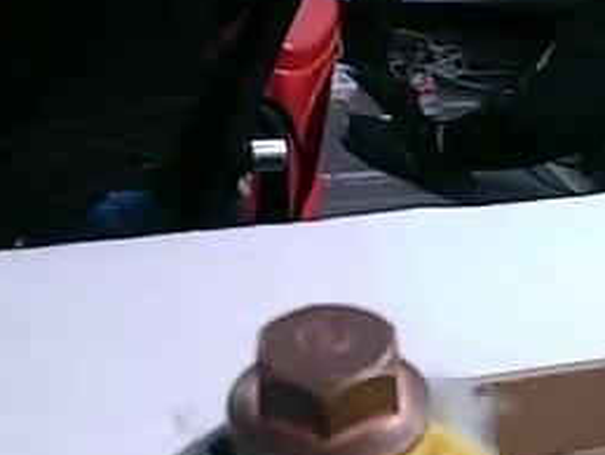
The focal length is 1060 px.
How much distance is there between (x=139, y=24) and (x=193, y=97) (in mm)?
96

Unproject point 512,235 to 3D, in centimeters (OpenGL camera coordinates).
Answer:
(11.4, -0.4, -56.9)

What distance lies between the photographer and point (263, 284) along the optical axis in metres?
0.49

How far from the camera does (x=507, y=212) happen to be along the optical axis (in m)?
0.59

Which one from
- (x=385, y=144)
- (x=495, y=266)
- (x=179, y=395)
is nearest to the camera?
(x=179, y=395)

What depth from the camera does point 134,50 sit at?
626mm

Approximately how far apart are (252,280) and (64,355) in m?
0.10

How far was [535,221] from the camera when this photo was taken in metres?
0.59

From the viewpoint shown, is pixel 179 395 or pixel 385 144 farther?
pixel 385 144

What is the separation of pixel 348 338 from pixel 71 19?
0.49 m

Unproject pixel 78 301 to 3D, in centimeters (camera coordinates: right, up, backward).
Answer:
(-9.5, -3.2, -46.2)

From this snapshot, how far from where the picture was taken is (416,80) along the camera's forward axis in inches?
76.95

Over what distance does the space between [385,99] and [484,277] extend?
134.7cm

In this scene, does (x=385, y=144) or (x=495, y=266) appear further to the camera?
(x=385, y=144)

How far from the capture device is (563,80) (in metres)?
1.64

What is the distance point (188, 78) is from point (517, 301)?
0.28 meters

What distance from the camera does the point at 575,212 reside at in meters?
0.60

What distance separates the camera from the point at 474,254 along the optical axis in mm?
547

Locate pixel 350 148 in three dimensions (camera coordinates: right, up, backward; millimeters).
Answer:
(84, 136, -1836)

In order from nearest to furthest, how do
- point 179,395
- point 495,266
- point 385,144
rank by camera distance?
point 179,395 → point 495,266 → point 385,144

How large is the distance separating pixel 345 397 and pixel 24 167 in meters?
0.56

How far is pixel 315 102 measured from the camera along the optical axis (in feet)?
4.55
